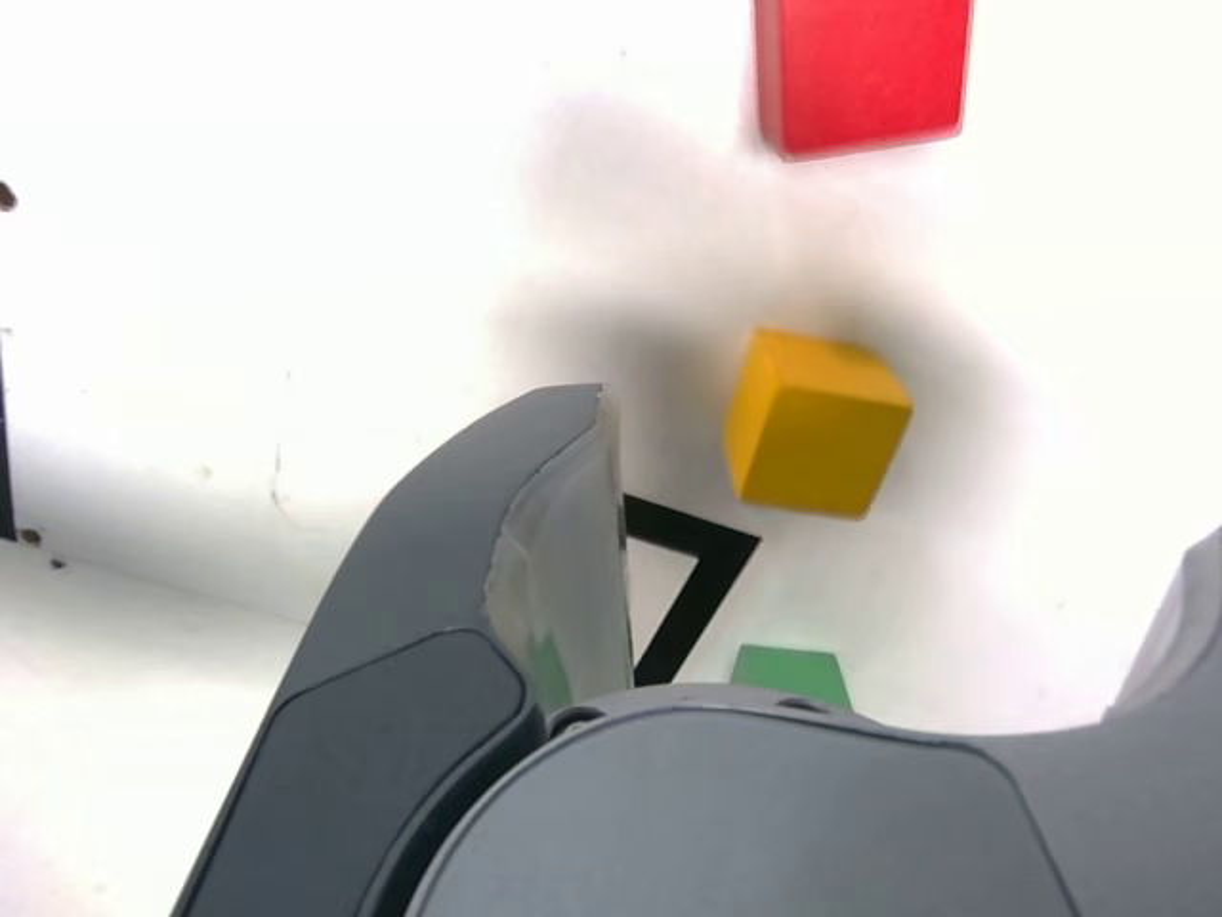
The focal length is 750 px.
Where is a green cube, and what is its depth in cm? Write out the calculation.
Position in the image: (787, 671)
Opposite edges: (737, 657), (845, 683)
Size in pixels = √((845 − 737)² + (683 − 657)²) = 111 px
Physical size ≈ 4.4 cm
Depth = focal length × physical size ÷ size in pixels = 750 × 4.4 ÷ 111 = 29.7 cm
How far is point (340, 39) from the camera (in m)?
0.19
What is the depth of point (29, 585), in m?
0.30
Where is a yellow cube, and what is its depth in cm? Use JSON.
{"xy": [820, 425], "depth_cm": 20.7}
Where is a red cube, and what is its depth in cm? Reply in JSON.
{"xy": [863, 69], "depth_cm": 16.0}
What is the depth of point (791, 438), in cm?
20.9
